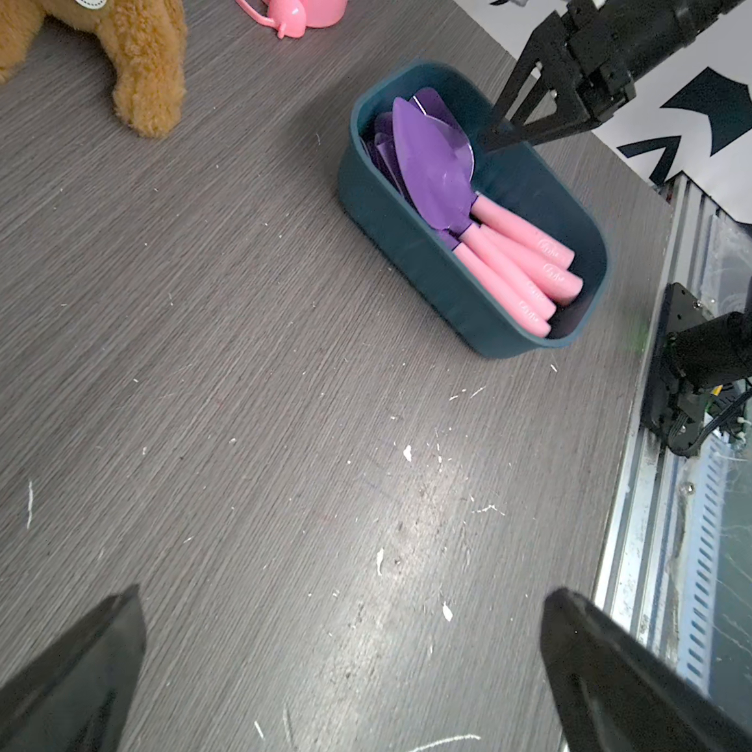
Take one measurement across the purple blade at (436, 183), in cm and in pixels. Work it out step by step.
Actual size ≈ 11.2 cm
Edge pixels: (393, 112), (465, 229)
Apparent size = sqrt((465 - 393)^2 + (229 - 112)^2) = 137 px
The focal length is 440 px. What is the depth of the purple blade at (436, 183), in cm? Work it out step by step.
Distance from the camera = focal length * actual size / apparent size = 440 * 11.2 / 137 = 36.0 cm
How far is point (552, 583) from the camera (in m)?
0.34
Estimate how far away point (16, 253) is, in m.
0.28
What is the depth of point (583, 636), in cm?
7.9
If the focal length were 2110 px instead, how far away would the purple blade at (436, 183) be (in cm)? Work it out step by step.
Distance from the camera = focal length * actual size / apparent size = 2110 * 11.2 / 137 = 172.5 cm
